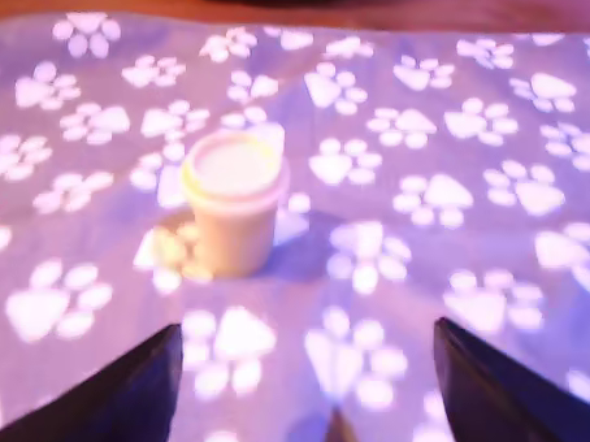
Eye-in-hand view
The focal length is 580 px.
Which one is closer to the lens, pixel (195, 304) or pixel (450, 4), in this image? Answer: Pixel (195, 304).
Pixel (426, 204) is how far from pixel (554, 193)? Answer: 5.3 cm.
In this picture, how far from the camera is pixel (448, 200)? Answer: 23.9 cm.
Which lies at the greater depth: pixel (213, 66) or pixel (426, 204)? Answer: Pixel (213, 66).
Check whether the distance from the camera to pixel (554, 193) exceeds 30 cm. Answer yes or no. Answer: No.
does the camera sit more than 39 cm from pixel (394, 425)
Answer yes or no. Answer: No.
How far does pixel (195, 304) sit from pixel (450, 4)? Answer: 28.8 cm.
